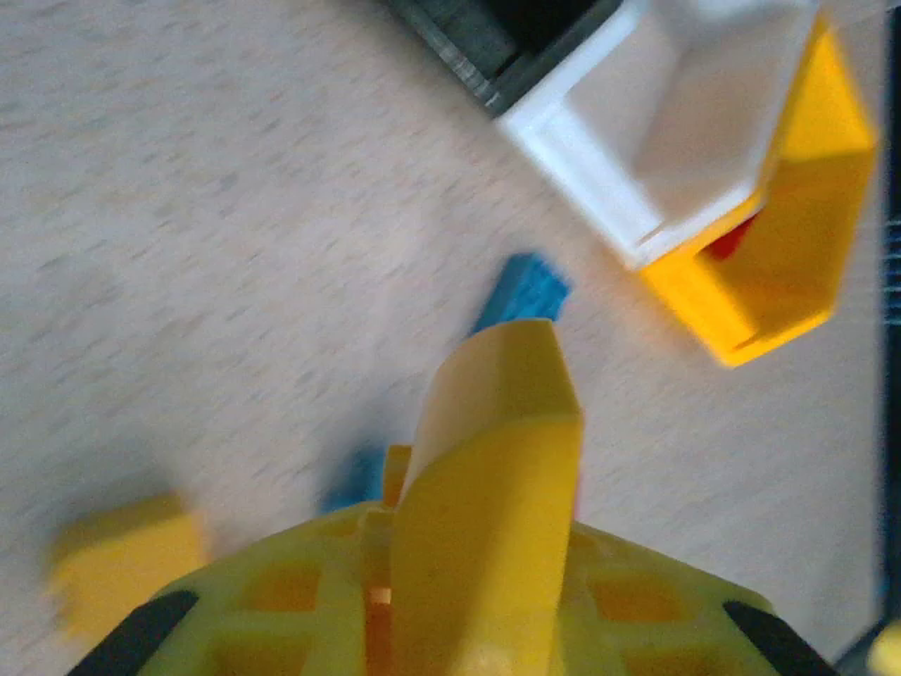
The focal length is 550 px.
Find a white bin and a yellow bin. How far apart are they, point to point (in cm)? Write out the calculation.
White bin: at (591, 148), depth ≈ 26.4 cm
Yellow bin: at (789, 268), depth ≈ 36.9 cm
Offset across the image ≈ 16.8 cm
Depth offset = 36.9 − 26.4 = 10.5 cm
Total distance = √(offset across the image² + depth offset²) = √(16.8² + 10.5²) = 19.8 cm
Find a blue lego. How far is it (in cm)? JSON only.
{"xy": [521, 293], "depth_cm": 27.2}
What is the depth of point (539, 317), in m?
0.278
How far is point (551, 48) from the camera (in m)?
0.230
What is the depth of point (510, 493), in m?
0.061
